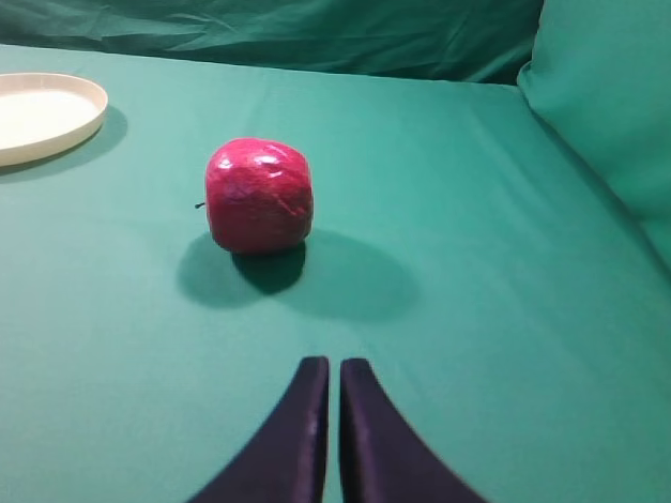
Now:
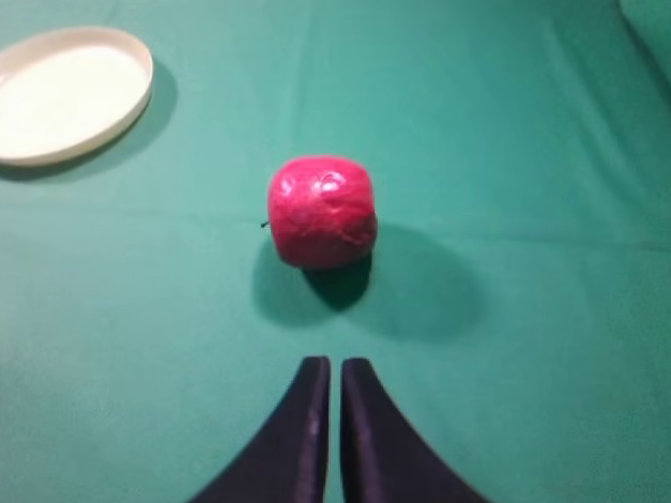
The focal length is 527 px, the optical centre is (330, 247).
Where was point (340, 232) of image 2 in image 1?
[277, 197]
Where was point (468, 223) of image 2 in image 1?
[400, 232]
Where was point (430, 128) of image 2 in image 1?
[365, 167]
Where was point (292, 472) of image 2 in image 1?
on the gripper
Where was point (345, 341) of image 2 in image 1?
[274, 320]
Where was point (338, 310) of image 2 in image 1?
[268, 294]
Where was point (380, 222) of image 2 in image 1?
[316, 228]
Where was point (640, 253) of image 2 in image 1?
[560, 260]
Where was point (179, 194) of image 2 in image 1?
[113, 198]
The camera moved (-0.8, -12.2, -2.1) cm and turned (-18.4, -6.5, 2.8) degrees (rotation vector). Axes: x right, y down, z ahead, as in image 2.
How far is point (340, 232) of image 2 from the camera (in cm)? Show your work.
Same point in image 1: (277, 197)
Lens distortion: small
Corrected for the turn = (277, 197) rotated by (18.4, 6.5, -2.8) degrees = (329, 17)
Shift in y = 17 - 232 = -215 px
Pixels from centre = 17 - 247 = -230 px
Depth = (focal length * move down - pixels from centre * move ahead) / shift = (527 * (-12.2) - (-230) * (-2.1)) / (-215) = (-6429.4 - 483) / (-215) = -6912.4 / (-215) = 32.2 cm
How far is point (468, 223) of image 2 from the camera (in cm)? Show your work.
Same point in image 1: (400, 232)
Lens distortion: small
Corrected for the turn = (400, 232) rotated by (18.4, 6.5, -2.8) degrees = (464, 47)
Shift in y = 47 - 223 = -176 px
Pixels from centre = 47 - 247 = -200 px
Depth = (focal length * move down - pixels from centre * move ahead) / shift = (527 * (-12.2) - (-200) * (-2.1)) / (-176) = (-6429.4 - 420) / (-176) = -6849.4 / (-176) = 38.9 cm
